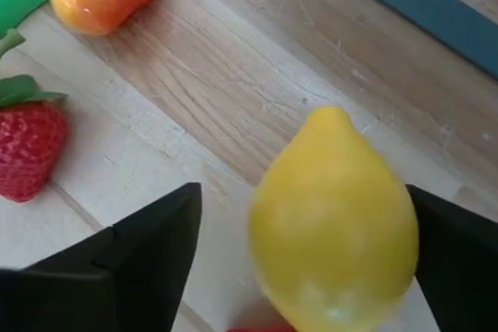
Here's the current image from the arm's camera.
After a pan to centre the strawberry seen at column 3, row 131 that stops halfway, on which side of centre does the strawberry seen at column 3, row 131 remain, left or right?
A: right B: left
B
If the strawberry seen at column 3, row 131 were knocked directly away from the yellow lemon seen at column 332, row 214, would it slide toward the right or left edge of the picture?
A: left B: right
A
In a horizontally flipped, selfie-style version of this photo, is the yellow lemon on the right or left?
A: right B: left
B
